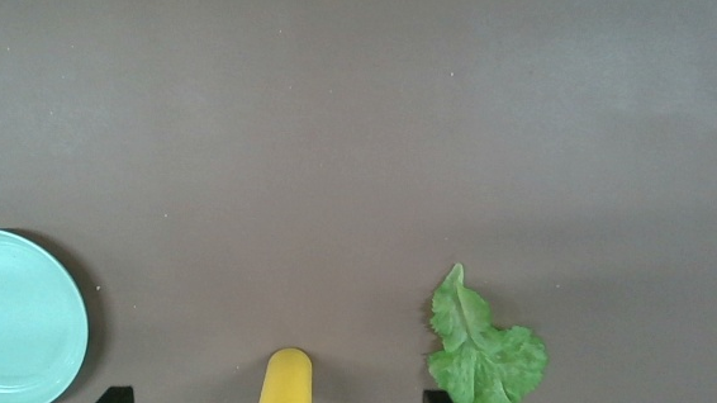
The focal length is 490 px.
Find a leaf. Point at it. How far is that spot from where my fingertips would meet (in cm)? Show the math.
Where the fingertips would meet: at (282, 401), depth: about 16.4 cm
Leaf: at (487, 366), depth: about 51.0 cm
Forward = object depth - fingertip depth = 51.0 - 16.4 = 34.6 cm
Right of the fingertips: about 19.1 cm
Down from the fingertips: about 9.1 cm
Straight-line distance = sqrt(forward^2 + right^2 + down^2) = sqrt(34.6^2 + 19.1^2 + 9.1^2) = 40.6 cm
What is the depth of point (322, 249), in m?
0.502
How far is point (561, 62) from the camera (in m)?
0.474
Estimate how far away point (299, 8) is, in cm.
46.8
